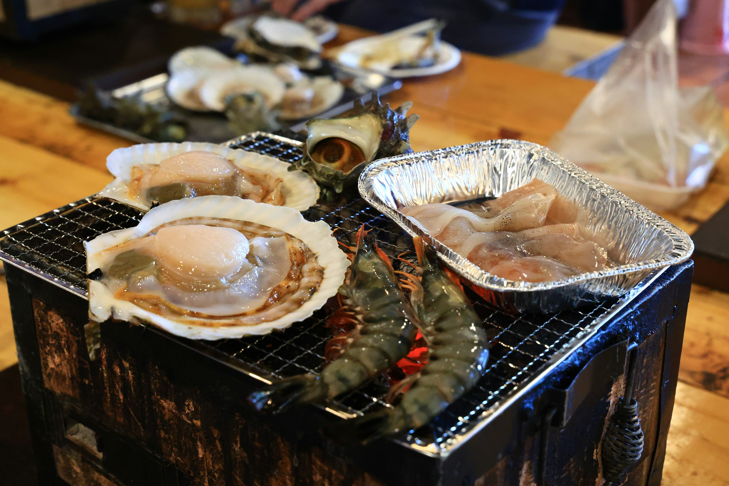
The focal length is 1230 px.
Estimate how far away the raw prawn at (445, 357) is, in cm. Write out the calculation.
Edge pixels: (432, 250), (347, 442)
Actual size ≈ 9.2 cm
Size in pixels = √((432 - 347)² + (442 - 250)²) = 210 px
Distance from the camera = focal length · actual size / size in pixels = 1230 · 9.2 / 210 = 53.9 cm
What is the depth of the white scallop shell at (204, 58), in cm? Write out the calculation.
Edge pixels: (168, 68), (240, 63)
Actual size ≈ 7.4 cm
Size in pixels = √((240 - 168)² + (68 - 63)²) = 72 px
Distance from the camera = focal length · actual size / size in pixels = 1230 · 7.4 / 72 = 126.4 cm
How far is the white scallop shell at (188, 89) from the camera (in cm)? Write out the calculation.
Edge pixels: (171, 75), (210, 110)
Actual size ≈ 5.0 cm
Size in pixels = √((210 - 171)² + (110 - 75)²) = 52 px
Distance from the camera = focal length · actual size / size in pixels = 1230 · 5.0 / 52 = 118.3 cm
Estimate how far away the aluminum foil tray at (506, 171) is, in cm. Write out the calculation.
Edge pixels: (360, 178), (691, 251)
Actual size ≈ 18.0 cm
Size in pixels = √((691 - 360)² + (251 - 178)²) = 339 px
Distance from the camera = focal length · actual size / size in pixels = 1230 · 18.0 / 339 = 65.3 cm
